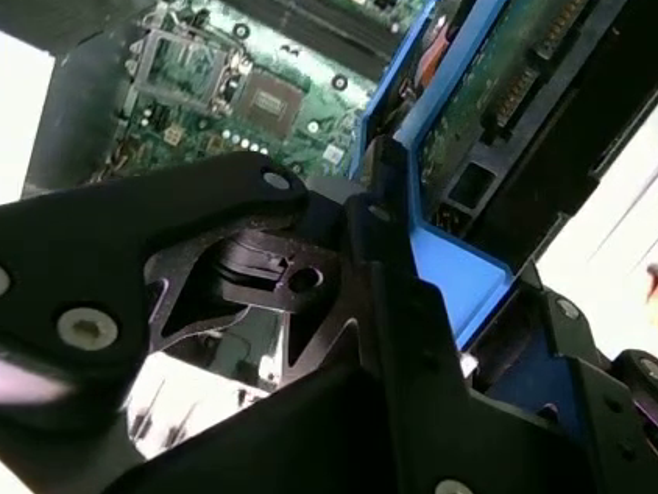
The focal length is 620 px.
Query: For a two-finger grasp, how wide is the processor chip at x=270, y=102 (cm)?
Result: Just about 4.0 cm.
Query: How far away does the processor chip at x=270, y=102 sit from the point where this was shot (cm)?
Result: Maybe 44.4 cm.
